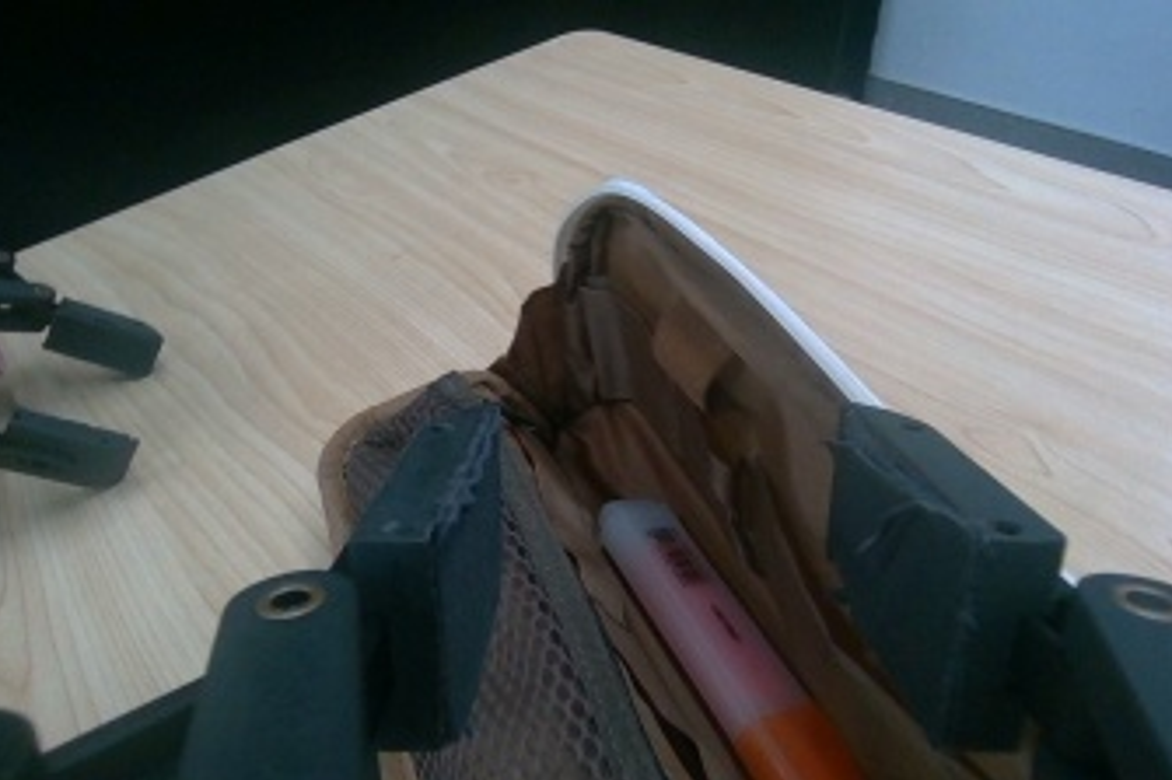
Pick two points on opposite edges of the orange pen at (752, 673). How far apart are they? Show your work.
Real size ≈ 2.2 cm
Edges: (709, 703), (778, 656)
Size in the image = √((778 − 709)² + (703 − 656)²) = 83 px
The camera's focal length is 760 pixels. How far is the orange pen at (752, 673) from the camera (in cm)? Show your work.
Depth = focal length × real size ÷ size in the image = 760 × 2.2 ÷ 83 = 20.1 cm
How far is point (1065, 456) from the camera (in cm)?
26.0
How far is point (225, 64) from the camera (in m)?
0.598
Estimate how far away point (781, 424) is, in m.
0.159
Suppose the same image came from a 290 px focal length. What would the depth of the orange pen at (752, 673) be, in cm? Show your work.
Depth = focal length × real size ÷ size in the image = 290 × 2.2 ÷ 83 = 7.7 cm
